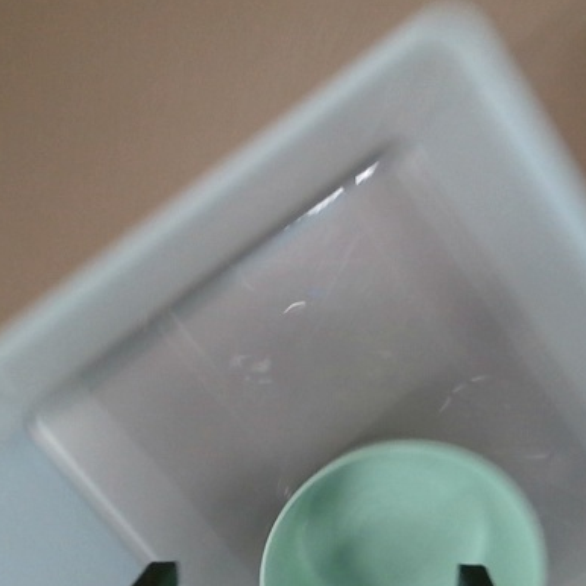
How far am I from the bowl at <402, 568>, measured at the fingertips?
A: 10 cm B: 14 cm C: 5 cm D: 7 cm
B
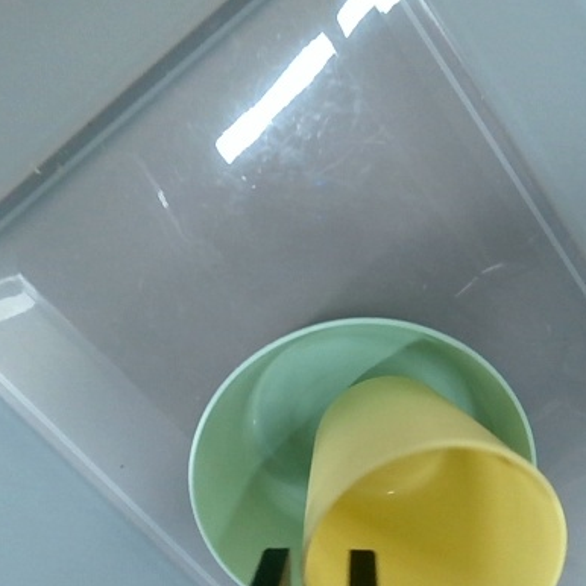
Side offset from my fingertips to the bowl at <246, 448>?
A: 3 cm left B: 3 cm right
A
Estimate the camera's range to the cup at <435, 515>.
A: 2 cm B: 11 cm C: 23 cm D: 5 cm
C
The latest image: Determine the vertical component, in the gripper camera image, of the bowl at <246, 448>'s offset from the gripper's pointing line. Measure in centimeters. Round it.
2 cm up
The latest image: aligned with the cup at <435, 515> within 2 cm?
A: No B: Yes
A
